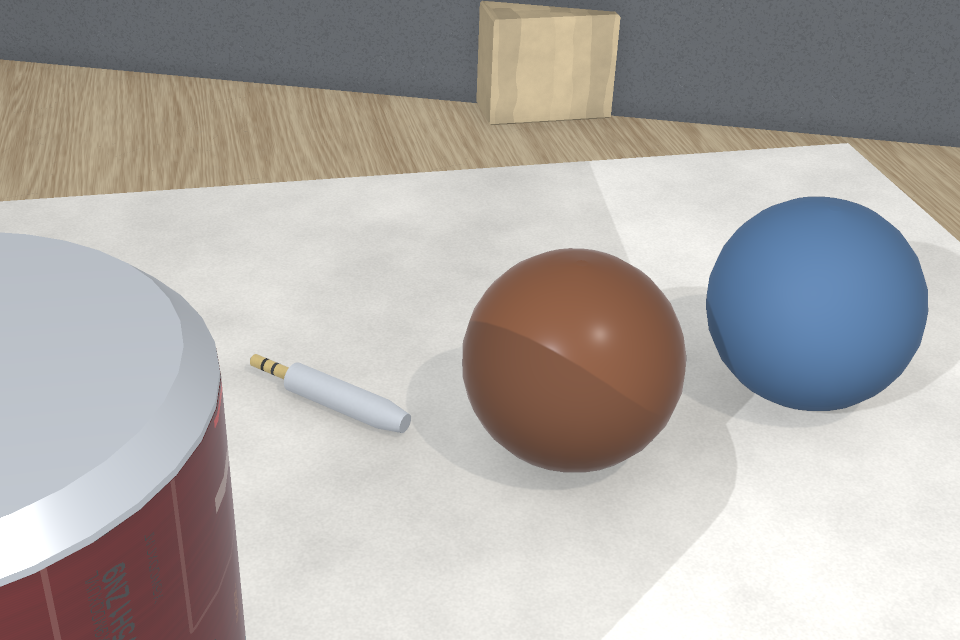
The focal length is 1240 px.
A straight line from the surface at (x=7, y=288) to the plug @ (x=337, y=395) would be 16.1 cm long.
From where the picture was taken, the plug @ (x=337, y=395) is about 31.8 cm away.
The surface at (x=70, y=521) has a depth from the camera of 12.8 cm.
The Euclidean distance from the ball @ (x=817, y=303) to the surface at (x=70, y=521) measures 21.0 cm.
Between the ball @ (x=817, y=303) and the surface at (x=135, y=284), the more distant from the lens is the ball @ (x=817, y=303).
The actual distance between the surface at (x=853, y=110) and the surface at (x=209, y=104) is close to 126.3 cm.
